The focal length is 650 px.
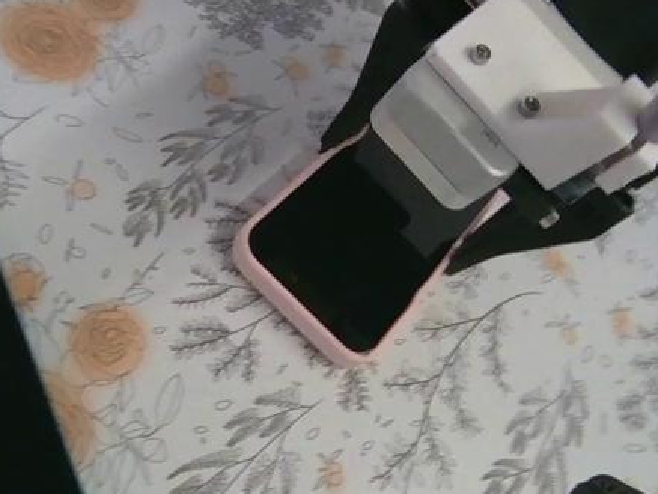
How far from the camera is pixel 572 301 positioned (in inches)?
13.65

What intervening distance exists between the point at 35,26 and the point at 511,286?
25.3 cm

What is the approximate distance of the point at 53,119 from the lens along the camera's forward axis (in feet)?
0.859

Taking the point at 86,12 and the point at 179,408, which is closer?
the point at 179,408

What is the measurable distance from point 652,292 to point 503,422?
0.138 metres

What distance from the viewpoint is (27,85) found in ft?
0.866

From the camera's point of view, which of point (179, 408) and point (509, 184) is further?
point (179, 408)

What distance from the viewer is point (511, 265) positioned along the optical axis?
0.339 meters

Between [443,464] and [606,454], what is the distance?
89mm

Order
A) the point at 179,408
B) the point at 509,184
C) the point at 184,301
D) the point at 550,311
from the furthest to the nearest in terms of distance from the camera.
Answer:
the point at 550,311 → the point at 184,301 → the point at 179,408 → the point at 509,184

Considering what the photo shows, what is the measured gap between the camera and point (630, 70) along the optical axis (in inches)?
9.16

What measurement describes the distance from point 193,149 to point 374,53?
3.42 inches

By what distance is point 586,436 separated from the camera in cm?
30.9

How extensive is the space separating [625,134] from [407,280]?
12.8 cm

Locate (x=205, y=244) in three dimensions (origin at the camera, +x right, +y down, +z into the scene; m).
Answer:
(-0.052, -0.001, 0.267)

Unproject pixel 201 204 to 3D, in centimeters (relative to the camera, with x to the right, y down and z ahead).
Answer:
(-5.5, -1.8, 27.5)

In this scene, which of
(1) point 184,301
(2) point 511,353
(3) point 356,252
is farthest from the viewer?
(2) point 511,353

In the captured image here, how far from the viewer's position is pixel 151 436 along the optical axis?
222mm

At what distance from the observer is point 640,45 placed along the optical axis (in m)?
0.228

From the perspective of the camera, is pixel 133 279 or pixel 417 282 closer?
pixel 133 279

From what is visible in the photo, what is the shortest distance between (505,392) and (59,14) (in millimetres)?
264

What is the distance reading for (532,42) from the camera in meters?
0.200

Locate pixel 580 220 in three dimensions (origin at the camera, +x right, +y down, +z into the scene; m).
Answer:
(0.089, -0.009, 0.250)
